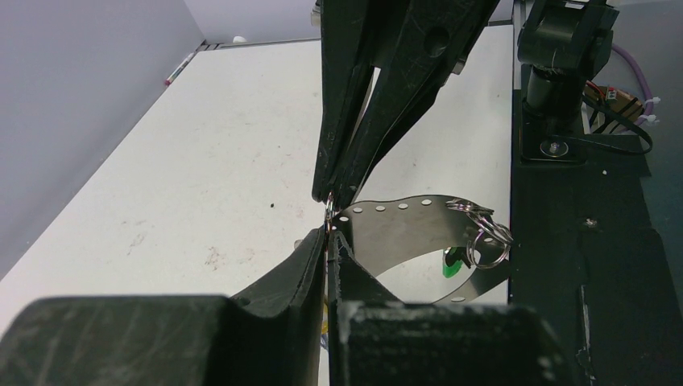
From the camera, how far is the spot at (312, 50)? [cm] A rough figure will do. 72 centimeters
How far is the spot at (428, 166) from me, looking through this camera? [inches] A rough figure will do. 18 inches
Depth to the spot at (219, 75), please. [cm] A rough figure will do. 76 centimeters
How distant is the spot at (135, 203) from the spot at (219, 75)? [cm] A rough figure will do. 34 centimeters
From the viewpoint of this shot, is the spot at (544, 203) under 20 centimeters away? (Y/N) N
